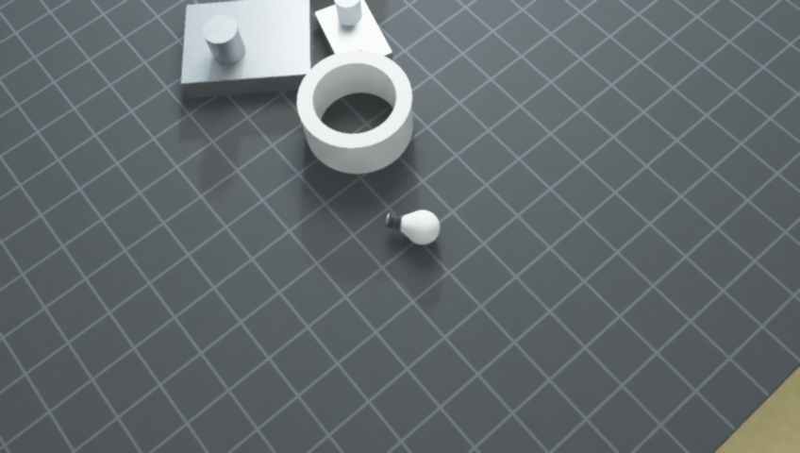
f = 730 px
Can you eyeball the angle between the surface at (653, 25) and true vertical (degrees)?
Roughly 90 deg

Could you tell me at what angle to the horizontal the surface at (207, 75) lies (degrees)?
Roughly 0 deg

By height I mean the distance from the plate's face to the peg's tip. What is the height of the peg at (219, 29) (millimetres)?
Roughly 35mm

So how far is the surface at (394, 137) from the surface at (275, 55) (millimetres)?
Roughly 156mm

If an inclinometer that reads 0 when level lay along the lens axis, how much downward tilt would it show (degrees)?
Roughly 66 deg

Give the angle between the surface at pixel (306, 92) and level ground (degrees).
Roughly 0 deg

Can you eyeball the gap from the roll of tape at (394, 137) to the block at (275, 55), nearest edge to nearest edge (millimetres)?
Roughly 12mm

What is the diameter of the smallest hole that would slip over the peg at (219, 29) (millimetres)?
Roughly 32mm

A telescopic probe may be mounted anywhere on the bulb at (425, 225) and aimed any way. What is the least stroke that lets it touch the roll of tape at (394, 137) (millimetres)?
Roughly 53mm

